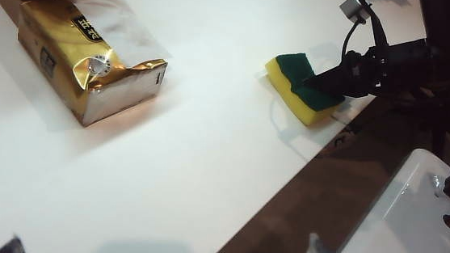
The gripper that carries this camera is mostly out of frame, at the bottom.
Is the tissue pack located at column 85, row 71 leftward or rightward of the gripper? left
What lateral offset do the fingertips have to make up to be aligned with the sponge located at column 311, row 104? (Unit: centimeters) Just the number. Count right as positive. +14.9
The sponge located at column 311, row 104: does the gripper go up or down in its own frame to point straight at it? down
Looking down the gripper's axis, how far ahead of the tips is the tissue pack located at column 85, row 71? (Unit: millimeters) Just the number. 258
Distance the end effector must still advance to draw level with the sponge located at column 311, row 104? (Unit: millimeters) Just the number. 354
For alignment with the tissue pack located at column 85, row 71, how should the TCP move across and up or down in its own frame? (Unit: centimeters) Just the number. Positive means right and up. [-10.4, -6.3]
